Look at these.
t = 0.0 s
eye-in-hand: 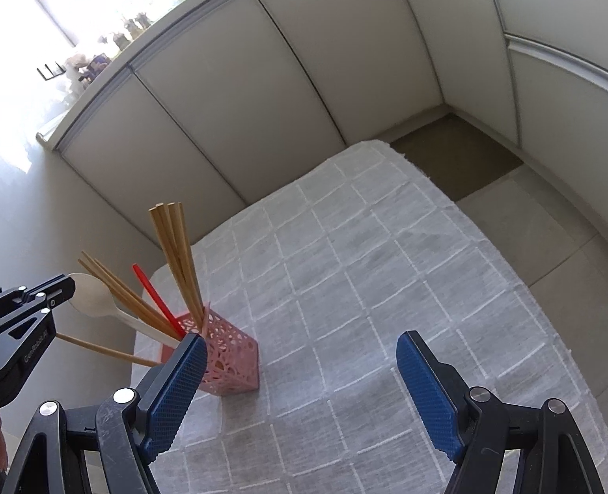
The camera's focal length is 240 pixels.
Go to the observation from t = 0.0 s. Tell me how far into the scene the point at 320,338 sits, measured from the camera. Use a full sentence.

The depth of the point at 320,338 is 29.2 centimetres.

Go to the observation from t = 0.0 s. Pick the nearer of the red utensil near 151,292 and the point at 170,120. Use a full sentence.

Comparing the red utensil near 151,292 and the point at 170,120, the smaller distance from the camera belongs to the red utensil near 151,292.

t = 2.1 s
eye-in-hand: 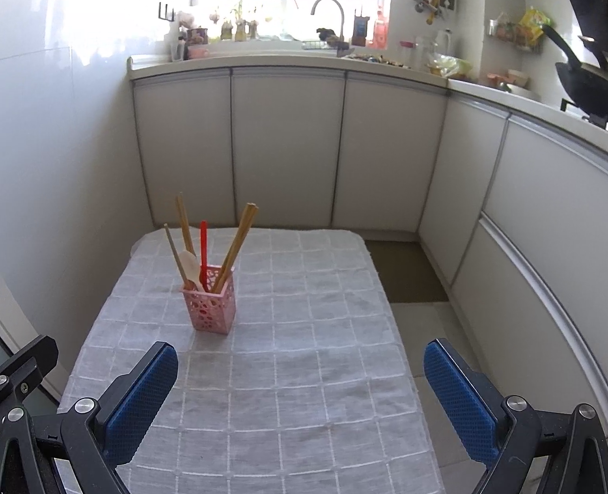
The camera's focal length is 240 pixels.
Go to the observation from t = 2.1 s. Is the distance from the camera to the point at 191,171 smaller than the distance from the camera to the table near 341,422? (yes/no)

No

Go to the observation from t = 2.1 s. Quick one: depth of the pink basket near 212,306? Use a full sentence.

The pink basket near 212,306 appears at a camera distance of 42.5 centimetres.

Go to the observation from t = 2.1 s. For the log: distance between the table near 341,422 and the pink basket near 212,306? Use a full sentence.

Between the table near 341,422 and the pink basket near 212,306, the distance is 26.9 centimetres.

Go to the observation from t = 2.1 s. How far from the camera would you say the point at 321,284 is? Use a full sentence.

Relative to the camera, the point at 321,284 sits at a depth of 57.6 centimetres.

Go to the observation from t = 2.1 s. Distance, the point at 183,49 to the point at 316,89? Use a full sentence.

The straight-line distance between the point at 183,49 and the point at 316,89 is 79.6 centimetres.

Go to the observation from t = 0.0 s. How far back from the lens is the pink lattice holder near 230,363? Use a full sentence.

The pink lattice holder near 230,363 sits 27.4 centimetres from the camera.

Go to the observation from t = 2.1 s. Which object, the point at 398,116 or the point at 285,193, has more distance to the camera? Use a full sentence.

Of the point at 398,116 and the point at 285,193, the more remote from the camera is the point at 285,193.

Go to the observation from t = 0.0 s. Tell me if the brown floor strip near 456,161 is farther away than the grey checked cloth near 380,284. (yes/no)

Yes

